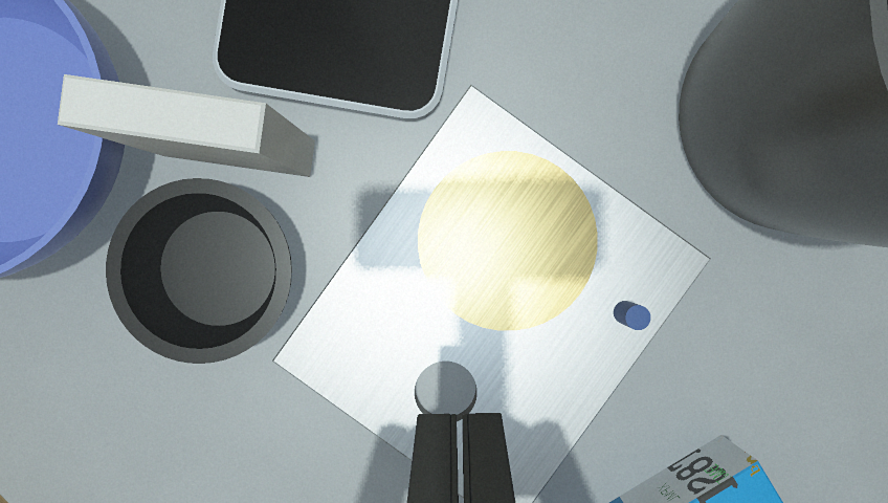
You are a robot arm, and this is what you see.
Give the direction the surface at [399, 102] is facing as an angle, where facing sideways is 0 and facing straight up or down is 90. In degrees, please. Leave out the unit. 90
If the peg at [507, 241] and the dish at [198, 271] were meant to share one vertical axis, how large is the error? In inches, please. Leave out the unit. 3.3
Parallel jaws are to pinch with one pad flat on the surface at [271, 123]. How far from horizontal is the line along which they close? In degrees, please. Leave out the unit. 0
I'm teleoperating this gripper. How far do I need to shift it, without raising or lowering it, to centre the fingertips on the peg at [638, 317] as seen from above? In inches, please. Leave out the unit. 2.1
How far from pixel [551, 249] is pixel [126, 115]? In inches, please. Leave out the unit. 4.0
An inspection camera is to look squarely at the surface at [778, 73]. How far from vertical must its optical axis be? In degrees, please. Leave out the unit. 88
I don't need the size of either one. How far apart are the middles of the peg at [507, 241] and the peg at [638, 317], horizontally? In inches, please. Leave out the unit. 1.7
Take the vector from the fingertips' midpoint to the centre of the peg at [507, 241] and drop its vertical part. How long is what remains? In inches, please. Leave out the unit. 1.6
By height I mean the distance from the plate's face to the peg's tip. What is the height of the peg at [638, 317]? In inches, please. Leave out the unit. 0.5
